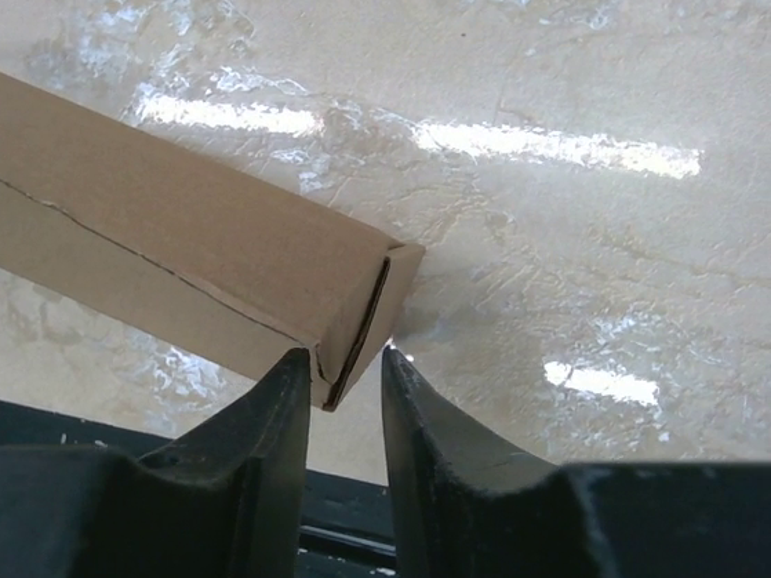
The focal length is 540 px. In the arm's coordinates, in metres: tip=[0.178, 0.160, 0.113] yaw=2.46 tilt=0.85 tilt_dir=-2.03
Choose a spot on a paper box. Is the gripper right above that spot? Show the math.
Paper box: at (145, 218)
Spot straight below the gripper: (357, 351)
Offset right in the image: about -0.062 m
Offset up in the image: about 0.040 m
Image right, in the arm's axes = (cos(yaw), sin(yaw)) = (cos(2.46), sin(2.46)) = (-0.777, 0.630)
Image up, in the arm's axes = (-sin(yaw), cos(yaw)) = (-0.630, -0.777)
Move = offset right * image right + offset up * image up = -0.062 * (-0.777, 0.630) + 0.040 * (-0.630, -0.777) = (0.023, -0.070) m
Goal = tip + move = (0.178, 0.160) + (0.023, -0.070) = (0.201, 0.090) m
Distance to move = sqrt(0.023^2 + (-0.070)^2) = 0.074 m
Lined up (within 0.02 m)? 0.074 >= 0.02, so no
